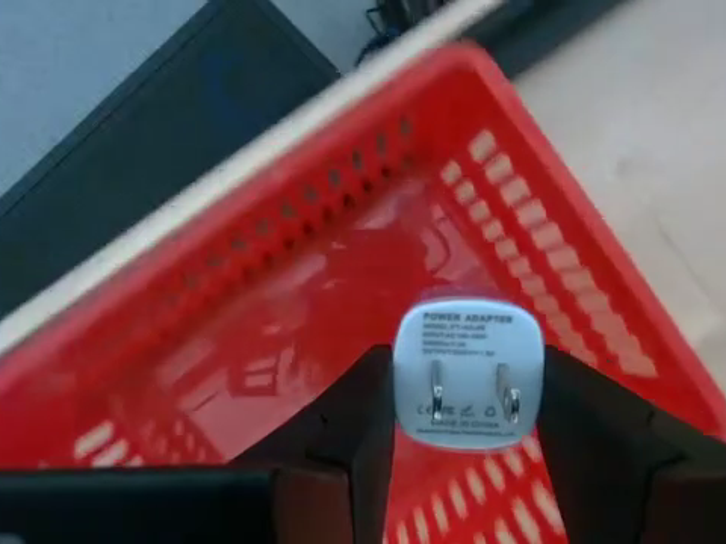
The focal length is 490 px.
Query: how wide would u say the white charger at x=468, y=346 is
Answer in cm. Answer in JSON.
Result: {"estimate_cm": 3}
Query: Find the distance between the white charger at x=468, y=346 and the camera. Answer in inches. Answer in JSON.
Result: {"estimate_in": 4}
